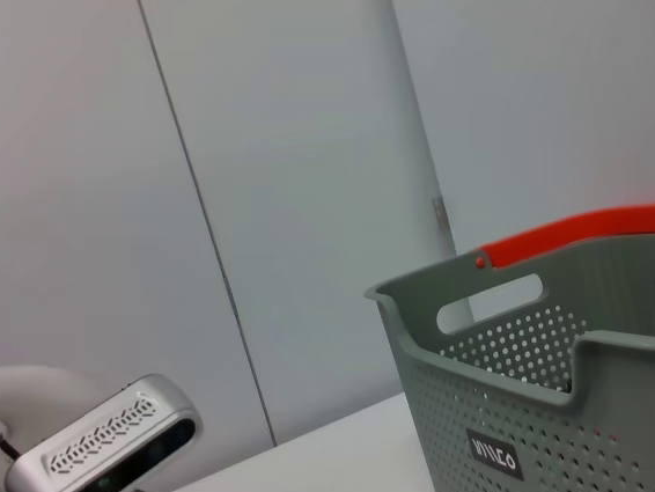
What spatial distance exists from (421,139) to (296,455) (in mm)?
430

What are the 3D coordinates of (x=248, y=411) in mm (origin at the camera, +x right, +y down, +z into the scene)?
(-97, 204, 869)

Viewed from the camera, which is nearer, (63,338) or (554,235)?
(554,235)

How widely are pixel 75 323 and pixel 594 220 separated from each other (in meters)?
0.565

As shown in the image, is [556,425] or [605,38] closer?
[556,425]

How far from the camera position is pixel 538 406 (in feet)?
1.197

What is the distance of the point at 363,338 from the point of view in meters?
0.912

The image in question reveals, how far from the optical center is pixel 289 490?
27.81 inches

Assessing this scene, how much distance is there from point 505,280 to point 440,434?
17.9cm

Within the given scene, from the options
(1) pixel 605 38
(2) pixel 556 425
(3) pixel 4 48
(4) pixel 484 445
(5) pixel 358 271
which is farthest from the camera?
(5) pixel 358 271

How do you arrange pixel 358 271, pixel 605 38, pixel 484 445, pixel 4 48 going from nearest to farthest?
pixel 484 445 → pixel 605 38 → pixel 4 48 → pixel 358 271

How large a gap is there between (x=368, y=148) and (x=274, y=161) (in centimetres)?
12.5

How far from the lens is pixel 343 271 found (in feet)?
2.958

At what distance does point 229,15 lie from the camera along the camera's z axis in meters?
0.844

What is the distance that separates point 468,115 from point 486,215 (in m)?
0.123

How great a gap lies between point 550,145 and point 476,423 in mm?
373

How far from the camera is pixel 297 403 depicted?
2.913 feet

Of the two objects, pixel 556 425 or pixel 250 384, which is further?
pixel 250 384

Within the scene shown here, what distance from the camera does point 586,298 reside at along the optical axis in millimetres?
642

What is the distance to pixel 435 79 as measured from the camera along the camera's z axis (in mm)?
855

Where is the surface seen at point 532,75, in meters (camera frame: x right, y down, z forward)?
(0.208, -0.173, 0.707)

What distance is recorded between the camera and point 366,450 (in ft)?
2.447

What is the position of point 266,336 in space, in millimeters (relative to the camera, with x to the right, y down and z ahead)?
(-75, 112, 874)
